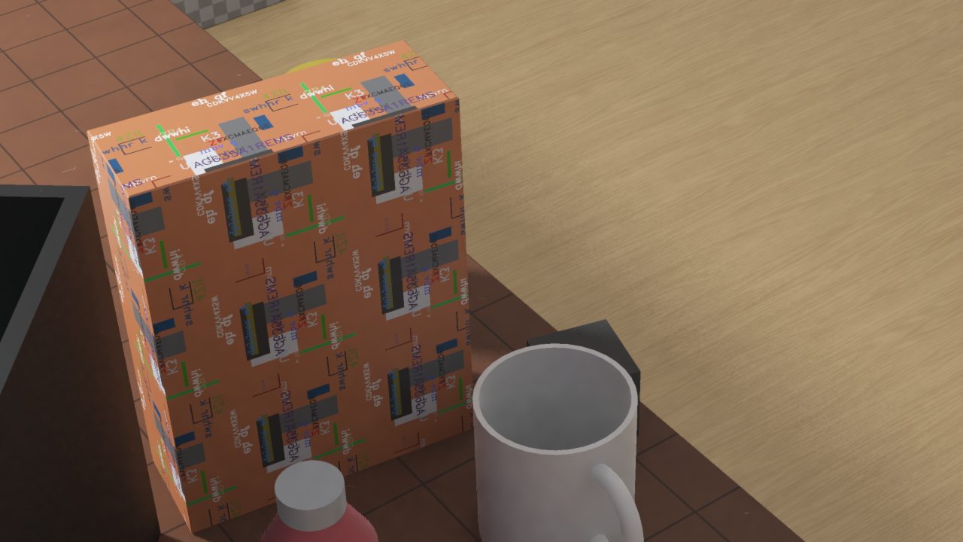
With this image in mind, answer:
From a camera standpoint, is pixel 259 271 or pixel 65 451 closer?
pixel 65 451

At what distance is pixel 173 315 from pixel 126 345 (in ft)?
0.707

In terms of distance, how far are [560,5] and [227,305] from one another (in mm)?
2074

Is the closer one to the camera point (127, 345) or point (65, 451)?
point (65, 451)

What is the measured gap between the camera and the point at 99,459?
2.671ft

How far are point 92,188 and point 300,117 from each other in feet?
1.233

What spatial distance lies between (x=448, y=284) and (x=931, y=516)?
1196 millimetres

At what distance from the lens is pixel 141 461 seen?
0.886 meters

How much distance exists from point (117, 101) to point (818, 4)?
179.6cm

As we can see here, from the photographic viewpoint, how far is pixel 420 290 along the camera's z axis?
90.4 centimetres

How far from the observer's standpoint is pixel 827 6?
283.4cm

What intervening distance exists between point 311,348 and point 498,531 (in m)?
0.131

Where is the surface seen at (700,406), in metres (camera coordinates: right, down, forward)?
(0.259, 0.160, 2.111)

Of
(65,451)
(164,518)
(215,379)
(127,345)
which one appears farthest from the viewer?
(127,345)

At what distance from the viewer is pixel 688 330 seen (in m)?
2.221

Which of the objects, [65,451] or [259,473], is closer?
[65,451]

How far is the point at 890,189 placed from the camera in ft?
8.008

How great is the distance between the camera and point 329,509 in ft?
2.494

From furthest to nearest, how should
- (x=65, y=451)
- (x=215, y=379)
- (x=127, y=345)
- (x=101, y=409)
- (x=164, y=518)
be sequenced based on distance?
(x=127, y=345) > (x=164, y=518) > (x=215, y=379) > (x=101, y=409) > (x=65, y=451)

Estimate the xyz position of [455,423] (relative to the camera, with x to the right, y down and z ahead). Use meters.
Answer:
(-0.014, 0.083, 0.970)

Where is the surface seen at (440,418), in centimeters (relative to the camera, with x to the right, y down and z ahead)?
(-2.2, 8.0, 96.2)

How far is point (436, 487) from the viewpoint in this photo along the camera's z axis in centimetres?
94.5

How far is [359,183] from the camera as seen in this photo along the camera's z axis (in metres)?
0.848
